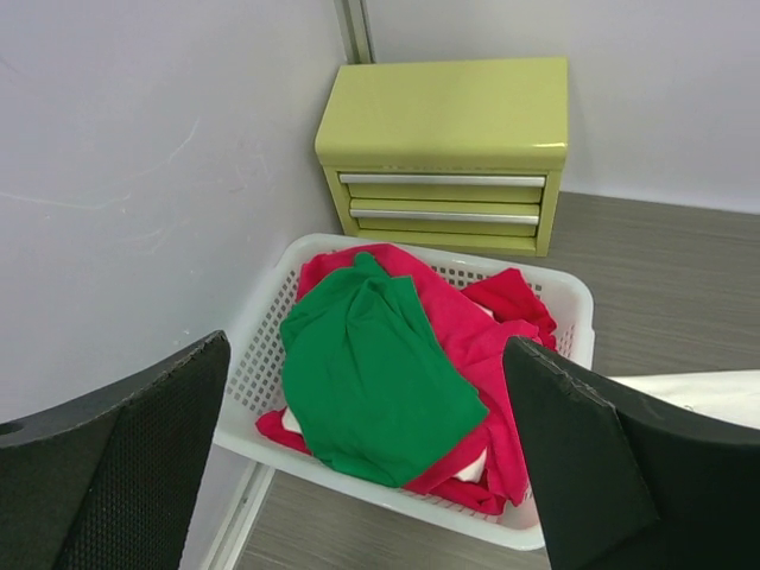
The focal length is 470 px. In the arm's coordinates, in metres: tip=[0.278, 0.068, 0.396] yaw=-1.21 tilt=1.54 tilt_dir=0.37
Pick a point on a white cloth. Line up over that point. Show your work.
White cloth: at (470, 474)
Going straight down, the gripper lands at: (432, 524)
Offset right in the image ≈ 0.035 m
Offset up in the image ≈ 0.051 m
Image right, in the arm's axes = (cos(yaw), sin(yaw)) = (cos(-1.21), sin(-1.21)) = (0.353, -0.936)
Image up, in the arm's axes = (-sin(yaw), cos(yaw)) = (0.936, 0.353)
Move = offset right * image right + offset up * image up = 0.035 * (0.353, -0.936) + 0.051 * (0.936, 0.353) = (0.060, -0.015) m
New position = tip + move = (0.278, 0.068) + (0.060, -0.015) = (0.338, 0.053) m
Length of the move = sqrt(0.060^2 + (-0.015)^2) = 0.062 m
Lined up before the move (within 0.02 m)? 0.062 >= 0.02, so no
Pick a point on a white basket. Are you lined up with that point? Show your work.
White basket: at (254, 392)
Going straight down, the gripper lands at: (432, 524)
Offset right in the image ≈ -0.188 m
Offset up in the image ≈ 0.148 m
Image right, in the arm's axes = (cos(yaw), sin(yaw)) = (cos(-1.21), sin(-1.21)) = (0.353, -0.936)
Image up, in the arm's axes = (-sin(yaw), cos(yaw)) = (0.936, 0.353)
Move = offset right * image right + offset up * image up = -0.188 * (0.353, -0.936) + 0.148 * (0.936, 0.353) = (0.072, 0.228) m
New position = tip + move = (0.278, 0.068) + (0.072, 0.228) = (0.350, 0.296) m
Length of the move = sqrt(0.072^2 + 0.228^2) = 0.239 m
Lined up (within 0.02 m)? 0.239 >= 0.02, so no
